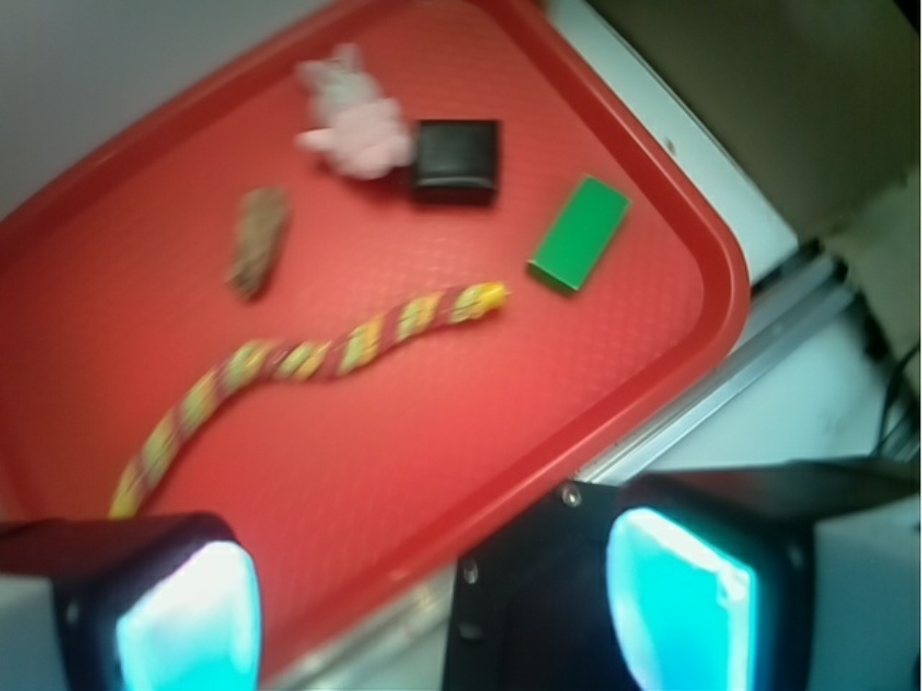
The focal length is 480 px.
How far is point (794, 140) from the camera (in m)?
0.243
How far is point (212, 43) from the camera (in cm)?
27.3
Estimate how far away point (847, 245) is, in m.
0.255
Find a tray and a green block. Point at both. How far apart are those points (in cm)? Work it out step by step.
Tray: at (356, 481), depth ≈ 25.0 cm
Green block: at (574, 244), depth ≈ 25.7 cm
Offset in the image plane ≈ 17.3 cm
Depth offset = 25.7 − 25.0 = 0.7 cm
Distance = √(offset in the image plane² + depth offset²) = √(17.3² + 0.7²) = 17.3 cm
